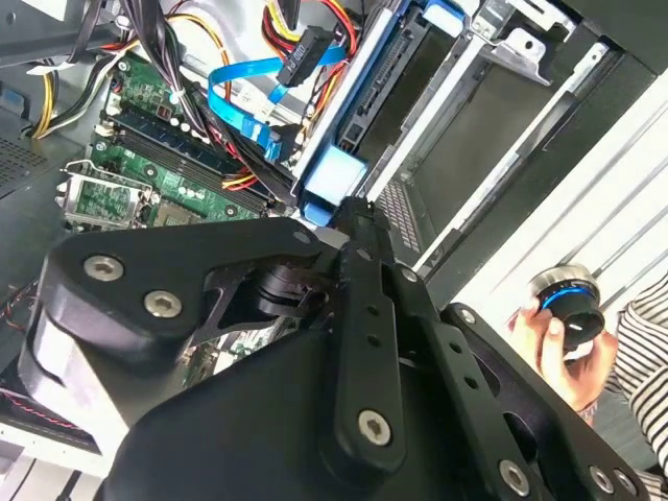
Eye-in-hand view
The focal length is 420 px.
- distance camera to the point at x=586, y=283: 40.2 centimeters
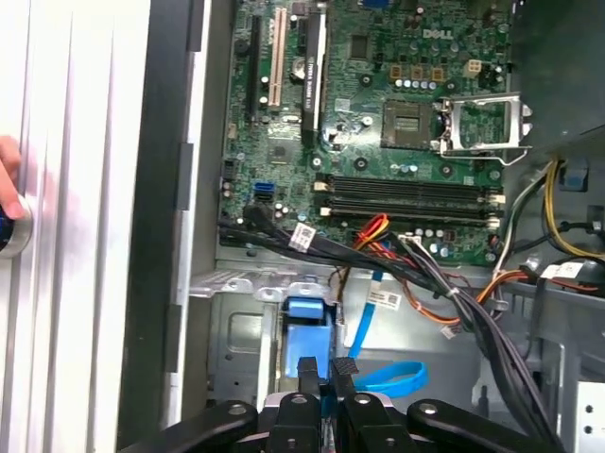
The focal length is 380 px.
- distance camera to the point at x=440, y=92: 33.0 centimeters
